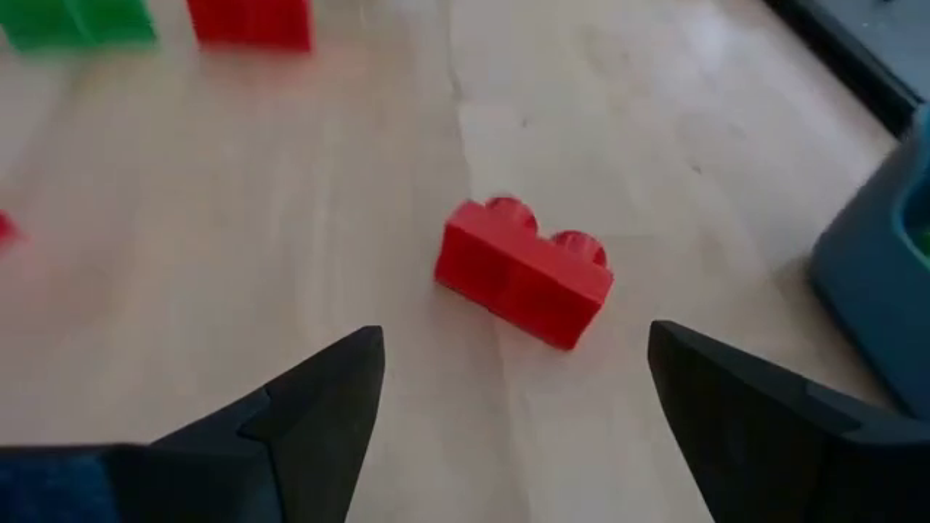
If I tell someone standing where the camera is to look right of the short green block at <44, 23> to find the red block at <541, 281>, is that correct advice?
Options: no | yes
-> yes
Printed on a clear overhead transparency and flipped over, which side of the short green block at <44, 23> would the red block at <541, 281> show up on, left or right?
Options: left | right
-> left
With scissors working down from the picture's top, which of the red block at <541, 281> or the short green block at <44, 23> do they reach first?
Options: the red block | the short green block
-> the short green block
